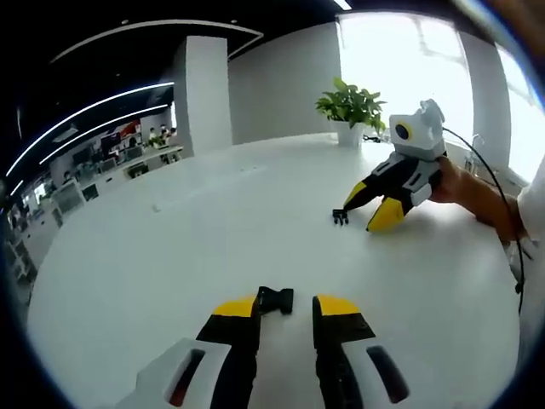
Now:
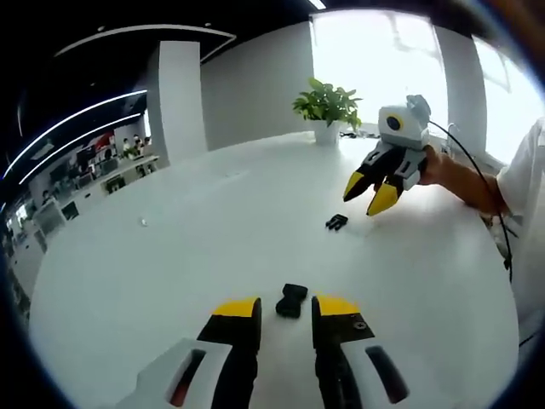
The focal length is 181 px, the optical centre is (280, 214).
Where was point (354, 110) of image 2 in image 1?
[378, 113]
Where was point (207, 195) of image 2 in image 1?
[221, 189]
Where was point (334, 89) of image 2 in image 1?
[358, 91]
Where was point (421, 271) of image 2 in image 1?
[423, 288]
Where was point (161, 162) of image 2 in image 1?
[185, 152]
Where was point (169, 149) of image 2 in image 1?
[194, 141]
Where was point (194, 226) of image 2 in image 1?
[203, 218]
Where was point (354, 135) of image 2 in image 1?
[378, 140]
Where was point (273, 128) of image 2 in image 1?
[299, 127]
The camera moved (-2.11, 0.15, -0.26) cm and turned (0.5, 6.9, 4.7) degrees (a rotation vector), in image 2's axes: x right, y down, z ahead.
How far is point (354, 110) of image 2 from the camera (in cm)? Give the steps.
In image 1: (378, 113)
Lens distortion: too large to triangulate
Depth ≈ 73.1 cm
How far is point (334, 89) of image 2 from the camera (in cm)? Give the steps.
In image 1: (358, 91)
Lens distortion: too large to triangulate
Depth ≈ 74.0 cm
